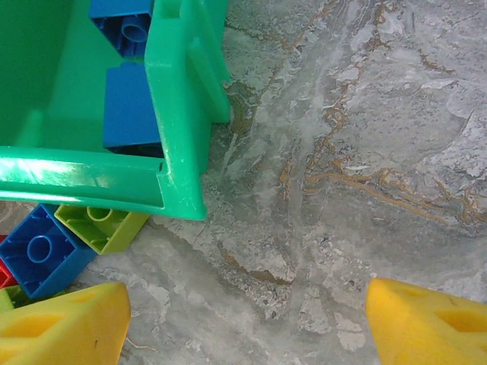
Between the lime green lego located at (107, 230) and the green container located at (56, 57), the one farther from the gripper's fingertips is the green container.
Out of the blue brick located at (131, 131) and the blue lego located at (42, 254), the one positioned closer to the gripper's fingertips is the blue brick.
